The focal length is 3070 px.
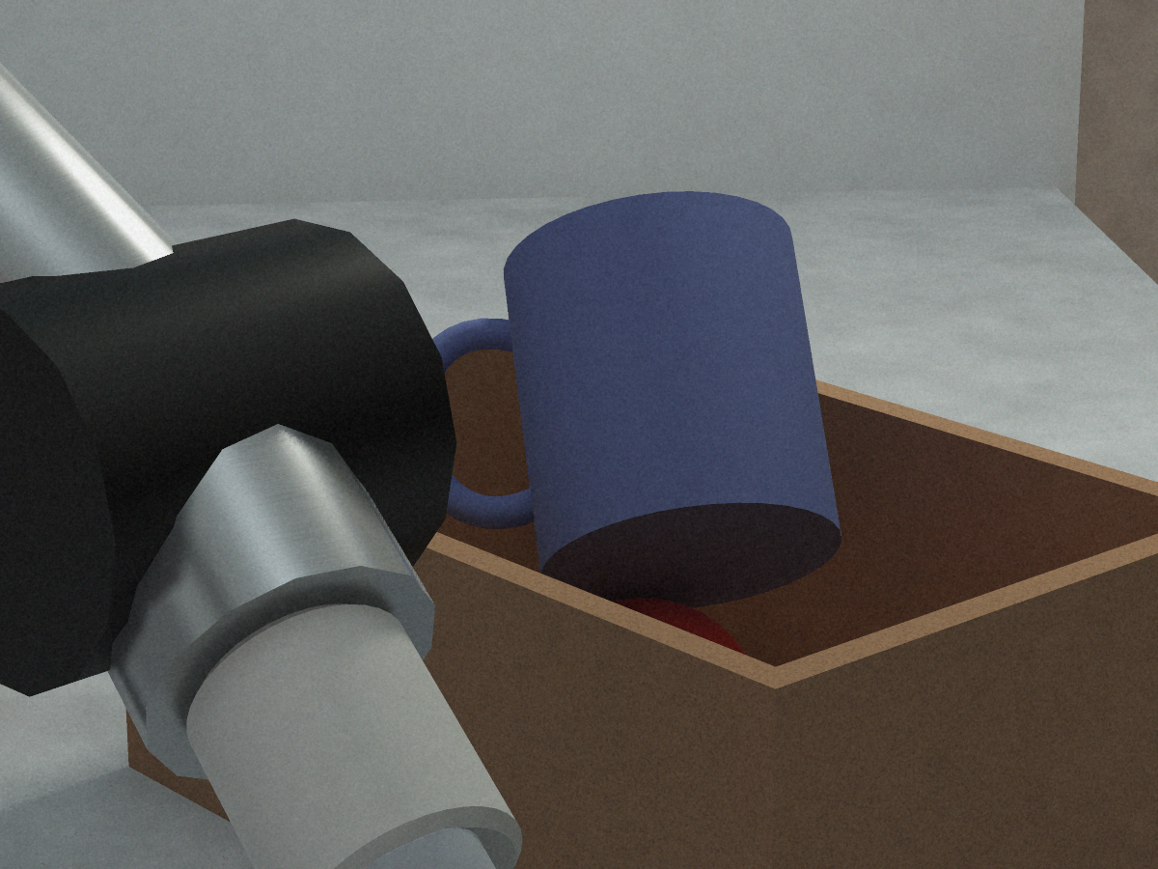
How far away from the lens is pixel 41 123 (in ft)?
2.303

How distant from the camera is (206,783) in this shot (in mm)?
979

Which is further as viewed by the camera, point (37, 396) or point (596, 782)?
point (596, 782)

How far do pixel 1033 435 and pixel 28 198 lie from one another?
749 millimetres

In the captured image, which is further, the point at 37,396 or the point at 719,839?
the point at 719,839

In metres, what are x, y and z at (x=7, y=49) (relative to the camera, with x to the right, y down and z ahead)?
(-0.325, -0.218, 1.743)

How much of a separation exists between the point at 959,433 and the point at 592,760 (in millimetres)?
201

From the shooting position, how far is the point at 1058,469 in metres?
0.932

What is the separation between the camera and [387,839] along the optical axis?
1.994 ft

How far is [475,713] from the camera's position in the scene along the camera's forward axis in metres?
0.861

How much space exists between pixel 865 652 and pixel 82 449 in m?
0.237

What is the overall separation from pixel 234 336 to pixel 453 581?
8.00 inches

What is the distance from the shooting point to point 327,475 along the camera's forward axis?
663 millimetres

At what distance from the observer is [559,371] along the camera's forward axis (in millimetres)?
911

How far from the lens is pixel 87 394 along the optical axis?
2.094ft

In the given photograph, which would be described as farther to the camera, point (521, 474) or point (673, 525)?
point (521, 474)

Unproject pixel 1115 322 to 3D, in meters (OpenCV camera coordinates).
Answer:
(0.268, -0.056, 1.534)
